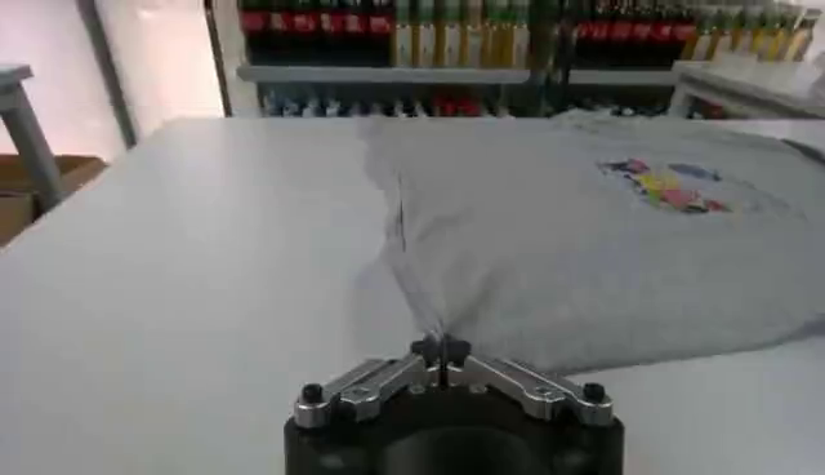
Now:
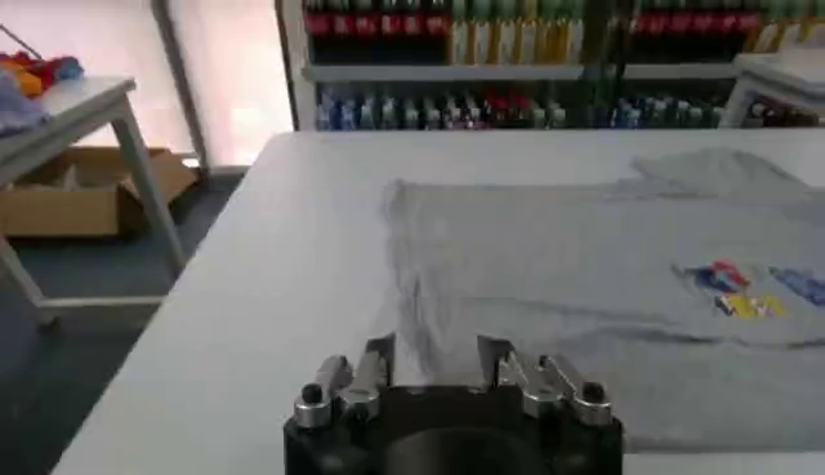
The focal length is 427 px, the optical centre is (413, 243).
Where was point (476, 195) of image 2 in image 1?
[392, 176]
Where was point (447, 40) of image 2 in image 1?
[391, 41]
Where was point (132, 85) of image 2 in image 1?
[27, 72]
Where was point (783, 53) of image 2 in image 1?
[717, 60]
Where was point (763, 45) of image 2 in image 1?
[700, 54]
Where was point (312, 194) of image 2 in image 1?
[200, 176]
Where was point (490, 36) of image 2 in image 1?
[435, 38]
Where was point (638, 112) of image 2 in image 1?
hidden
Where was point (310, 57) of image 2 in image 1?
[246, 57]
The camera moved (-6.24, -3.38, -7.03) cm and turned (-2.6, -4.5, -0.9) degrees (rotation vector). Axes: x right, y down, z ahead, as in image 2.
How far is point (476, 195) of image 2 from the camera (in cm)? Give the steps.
In image 1: (392, 176)
Lens distortion: small
Corrected for the turn = (392, 176) rotated by (2.6, 4.5, 0.9) degrees = (427, 156)
Parallax in x = 427 - 476 = -49 px
Pixels from centre = 427 - 413 = 14 px
Depth = (focal length * move right - pixels from centre * move ahead) / parallax = (427 * (-6.24) - 14 * (-7.03)) / (-49) = (-2664.48 - (-98.42)) / (-49) = -2566.06 / (-49) = 52.4 cm
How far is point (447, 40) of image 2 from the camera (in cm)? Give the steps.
In image 1: (391, 41)
Lens distortion: small
Corrected for the turn = (391, 41) rotated by (2.6, 4.5, 0.9) degrees = (428, 17)
Parallax in y = 17 - 40 = -23 px
Pixels from centre = 17 - 243 = -226 px
Depth = (focal length * move down - pixels from centre * move ahead) / parallax = (427 * (-3.38) - (-226) * (-7.03)) / (-23) = (-1443.26 - 1588.78) / (-23) = -3032.04 / (-23) = 131.8 cm
